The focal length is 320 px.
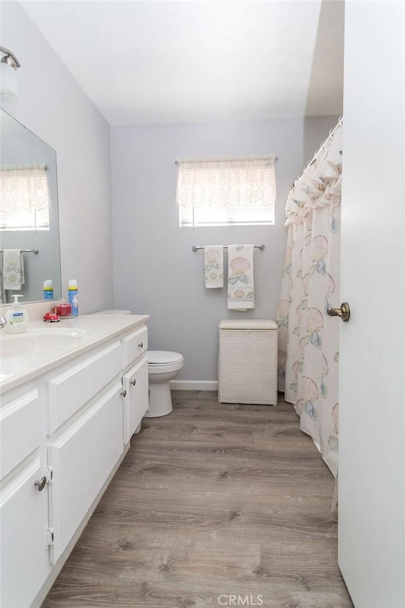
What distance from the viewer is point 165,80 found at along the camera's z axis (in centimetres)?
217

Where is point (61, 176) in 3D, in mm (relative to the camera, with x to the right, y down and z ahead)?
(-887, -800, 1980)

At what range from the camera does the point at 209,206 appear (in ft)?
9.14

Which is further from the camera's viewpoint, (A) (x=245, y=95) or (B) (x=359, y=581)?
(A) (x=245, y=95)

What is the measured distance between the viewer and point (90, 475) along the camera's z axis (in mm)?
1174

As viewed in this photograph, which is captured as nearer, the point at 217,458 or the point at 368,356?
the point at 368,356

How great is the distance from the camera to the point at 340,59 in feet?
6.47

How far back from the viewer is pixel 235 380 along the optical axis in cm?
259

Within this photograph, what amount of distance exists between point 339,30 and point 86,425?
92.6 inches

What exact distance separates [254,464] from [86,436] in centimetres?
101

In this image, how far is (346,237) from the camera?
1001 millimetres

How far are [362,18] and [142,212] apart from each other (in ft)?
7.30

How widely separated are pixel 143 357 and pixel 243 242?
1415 millimetres

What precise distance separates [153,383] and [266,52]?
228 centimetres

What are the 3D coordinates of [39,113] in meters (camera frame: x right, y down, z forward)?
(-0.90, -1.06, 1.75)

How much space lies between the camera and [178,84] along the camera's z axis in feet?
7.27

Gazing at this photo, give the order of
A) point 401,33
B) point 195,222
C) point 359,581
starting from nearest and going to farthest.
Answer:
1. point 401,33
2. point 359,581
3. point 195,222

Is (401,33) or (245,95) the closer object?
(401,33)

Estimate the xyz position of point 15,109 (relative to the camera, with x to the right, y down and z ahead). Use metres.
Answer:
(-0.92, -0.95, 1.55)

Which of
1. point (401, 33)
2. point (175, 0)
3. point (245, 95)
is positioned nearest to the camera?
point (401, 33)

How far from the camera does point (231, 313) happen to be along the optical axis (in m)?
2.85

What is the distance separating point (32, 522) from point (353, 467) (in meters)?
0.90

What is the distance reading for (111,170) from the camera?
2.82m
